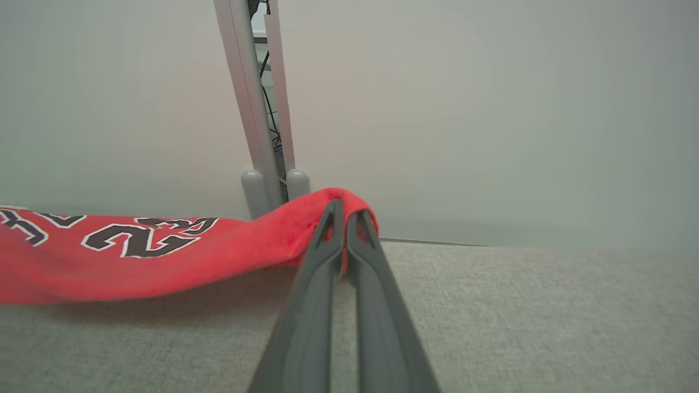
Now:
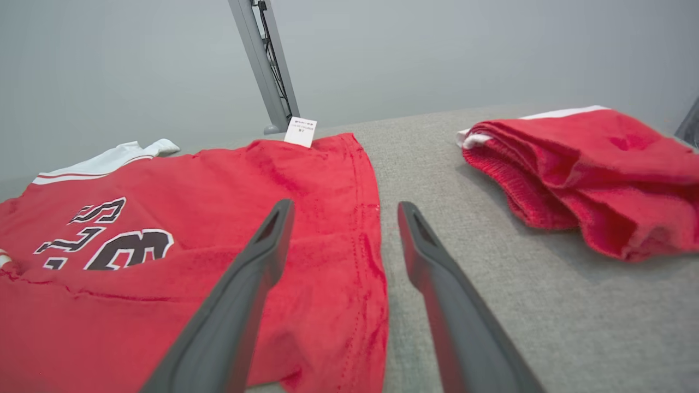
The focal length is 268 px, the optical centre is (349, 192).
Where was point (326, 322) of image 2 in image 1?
out of view
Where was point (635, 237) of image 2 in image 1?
out of view
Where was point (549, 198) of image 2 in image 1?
out of view
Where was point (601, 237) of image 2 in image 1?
out of view
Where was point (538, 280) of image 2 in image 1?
out of view
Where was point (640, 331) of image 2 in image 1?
out of view
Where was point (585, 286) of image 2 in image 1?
out of view
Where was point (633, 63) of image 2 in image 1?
out of view
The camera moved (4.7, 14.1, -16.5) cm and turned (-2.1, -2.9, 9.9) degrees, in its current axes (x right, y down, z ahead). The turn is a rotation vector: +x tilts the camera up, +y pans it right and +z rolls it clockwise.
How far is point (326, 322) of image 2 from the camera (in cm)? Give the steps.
Match in image 1: out of view, so can't triangulate
Depth ≈ 12.6 cm
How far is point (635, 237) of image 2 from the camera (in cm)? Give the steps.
Match in image 1: out of view, so can't triangulate
Depth ≈ 11.5 cm
